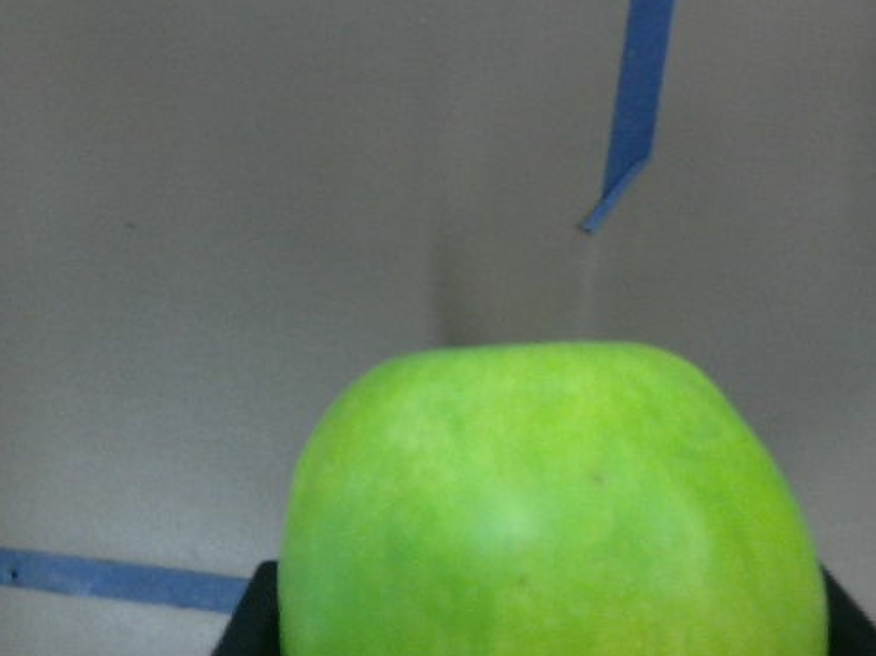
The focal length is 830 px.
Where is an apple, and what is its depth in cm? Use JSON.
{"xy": [534, 524], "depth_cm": 13.6}
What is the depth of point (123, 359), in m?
0.202
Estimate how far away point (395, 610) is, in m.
0.134
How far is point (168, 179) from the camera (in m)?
0.197
